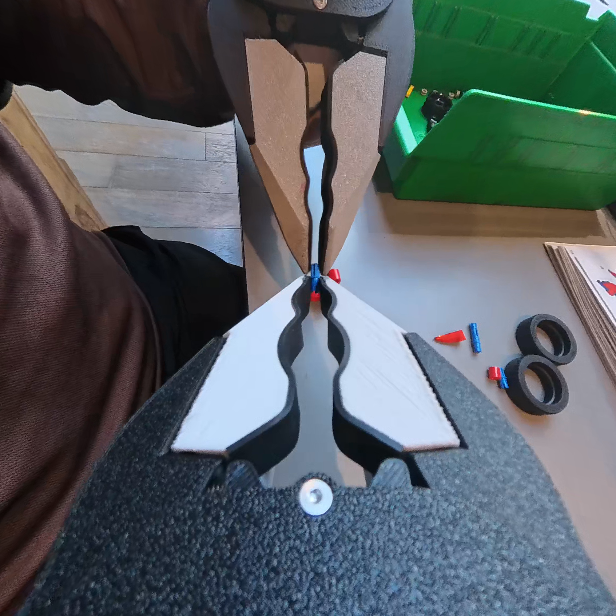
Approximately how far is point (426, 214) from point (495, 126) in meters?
0.084

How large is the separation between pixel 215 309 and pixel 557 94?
50.7 cm

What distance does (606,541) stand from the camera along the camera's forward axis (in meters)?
0.179

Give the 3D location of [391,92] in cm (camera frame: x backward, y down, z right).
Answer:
(-13.6, -10.1, 4.0)

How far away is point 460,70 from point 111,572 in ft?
1.620

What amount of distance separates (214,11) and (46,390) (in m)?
0.189

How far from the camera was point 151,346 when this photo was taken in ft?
0.788

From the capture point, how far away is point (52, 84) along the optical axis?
0.814 feet

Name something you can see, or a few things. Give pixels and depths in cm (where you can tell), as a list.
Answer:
- small blue pin [314, 277]
- green parts bin [536, 149]: 22.7 cm

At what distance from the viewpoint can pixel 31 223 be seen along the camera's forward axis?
16.9 cm

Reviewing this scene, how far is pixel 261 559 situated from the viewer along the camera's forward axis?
0.044m

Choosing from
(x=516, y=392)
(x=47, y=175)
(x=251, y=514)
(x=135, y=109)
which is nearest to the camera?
(x=251, y=514)

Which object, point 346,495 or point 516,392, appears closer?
point 346,495

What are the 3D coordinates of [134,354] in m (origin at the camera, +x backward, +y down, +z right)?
(-0.213, 0.034, -0.122)

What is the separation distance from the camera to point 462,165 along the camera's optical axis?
0.779ft

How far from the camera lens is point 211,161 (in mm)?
1160

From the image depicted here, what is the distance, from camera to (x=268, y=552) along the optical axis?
1.77 inches

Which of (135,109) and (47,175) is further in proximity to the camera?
(47,175)
